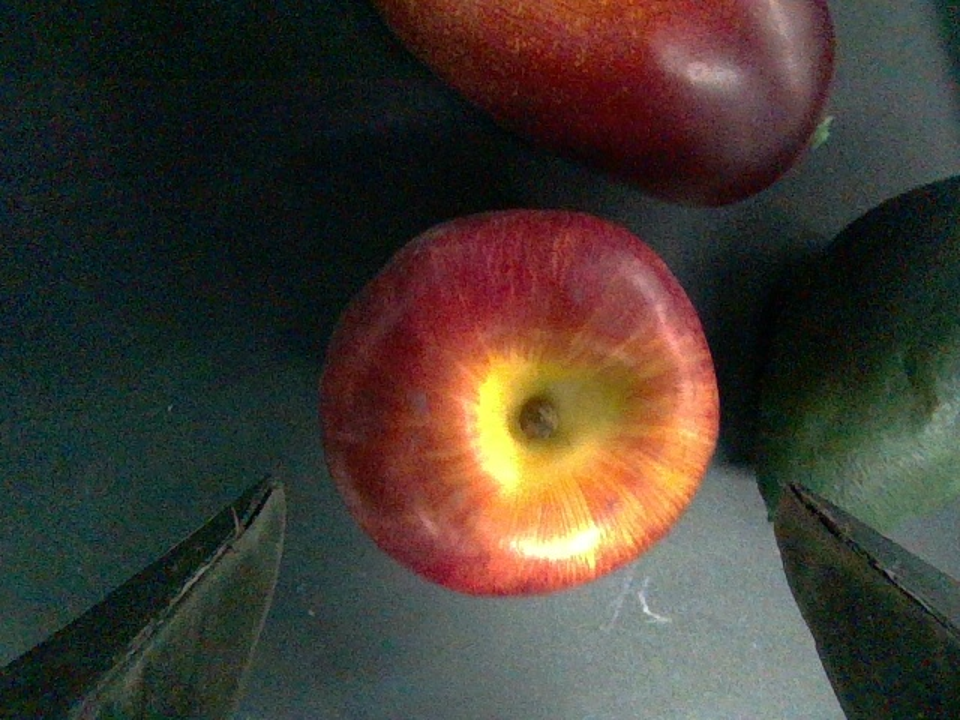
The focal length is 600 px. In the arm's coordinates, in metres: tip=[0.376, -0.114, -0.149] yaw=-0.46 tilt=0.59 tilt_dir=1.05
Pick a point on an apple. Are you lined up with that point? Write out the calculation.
Apple: at (519, 402)
Going straight down, the gripper lands at: (525, 499)
Offset right in the picture ~ -0.002 m
Offset up in the picture ~ 0.017 m
Picture right, in the arm's axes = (cos(yaw), sin(yaw)) = (cos(-0.46), sin(-0.46)) = (0.896, -0.444)
Picture up, in the arm's axes = (-sin(yaw), cos(yaw)) = (0.444, 0.896)
Move = offset right * picture right + offset up * picture up = -0.002 * (0.896, -0.444) + 0.017 * (0.444, 0.896) = (0.006, 0.016) m
New position = tip + move = (0.376, -0.114) + (0.006, 0.016) = (0.382, -0.098) m
Distance to move = sqrt(0.006**2 + 0.016**2) = 0.017 m
Lined up (within 0.02 m)? 0.017 < 0.02, so yes
